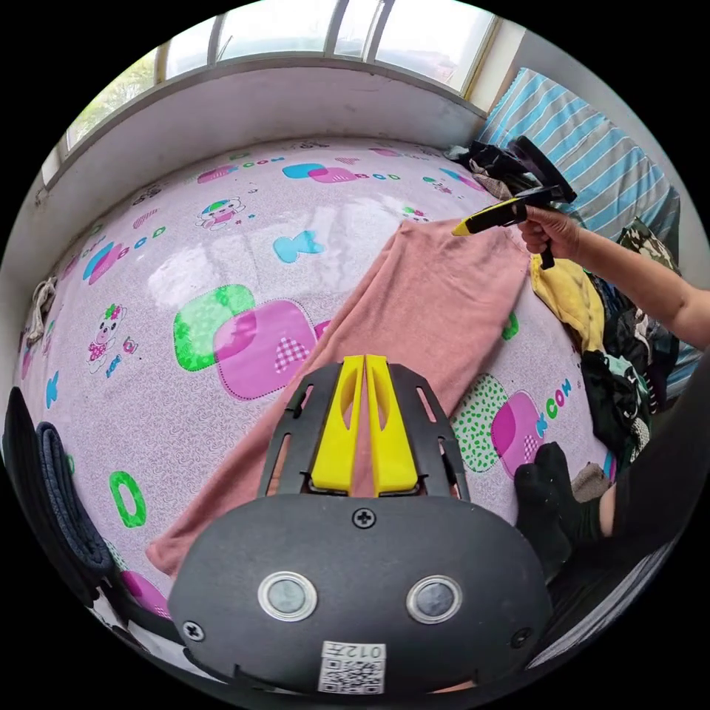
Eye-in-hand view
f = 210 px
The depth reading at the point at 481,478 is 22.3 cm.
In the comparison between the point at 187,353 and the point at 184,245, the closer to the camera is the point at 187,353.
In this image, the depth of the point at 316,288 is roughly 29.2 cm.
